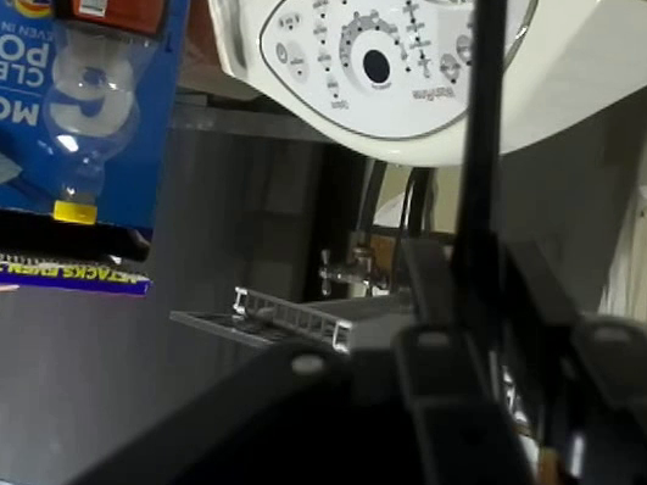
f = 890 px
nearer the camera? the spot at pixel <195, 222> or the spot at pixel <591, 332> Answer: In the comparison between the spot at pixel <195, 222> and the spot at pixel <591, 332>, the closer to the camera is the spot at pixel <591, 332>.
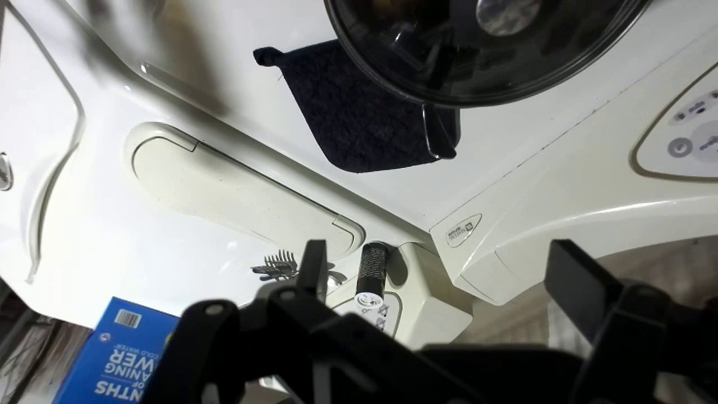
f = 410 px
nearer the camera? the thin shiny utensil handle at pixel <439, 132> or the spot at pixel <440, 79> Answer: In the comparison between the thin shiny utensil handle at pixel <439, 132> and the spot at pixel <440, 79>, the closer to the camera is the spot at pixel <440, 79>.
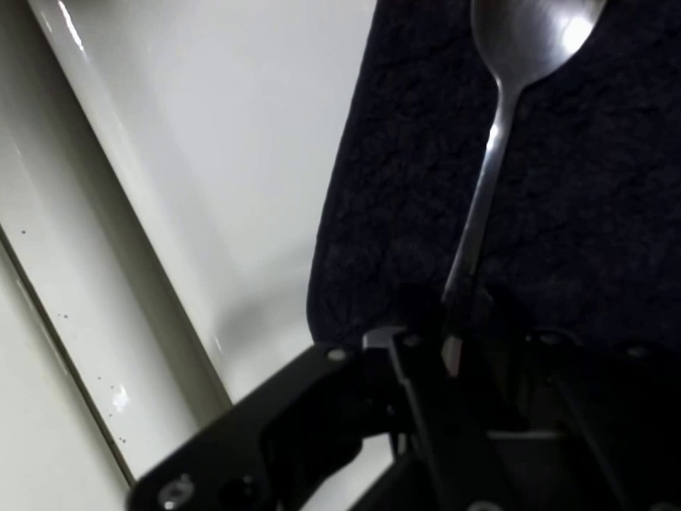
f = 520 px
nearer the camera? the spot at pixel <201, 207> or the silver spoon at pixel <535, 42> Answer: In the comparison between the spot at pixel <201, 207> and the silver spoon at pixel <535, 42>, the closer to the camera is the silver spoon at pixel <535, 42>.
